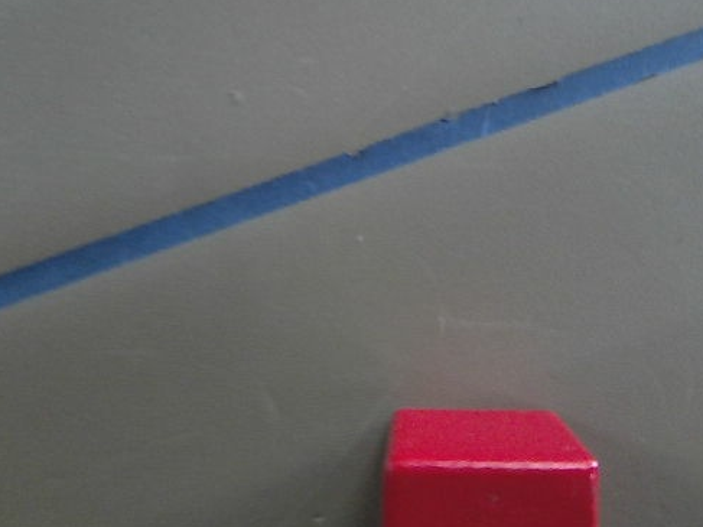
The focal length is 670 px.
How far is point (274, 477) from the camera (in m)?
0.201
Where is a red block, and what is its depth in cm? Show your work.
Position in the image: (481, 484)
Endpoints: (384, 483), (598, 483)
Size in pixels = 598 − 384 = 214 px
True size ≈ 5.0 cm
Depth = focal length × true size ÷ size in pixels = 670 × 5.0 ÷ 214 = 15.7 cm
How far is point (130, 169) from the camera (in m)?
0.205
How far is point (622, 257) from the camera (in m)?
0.210
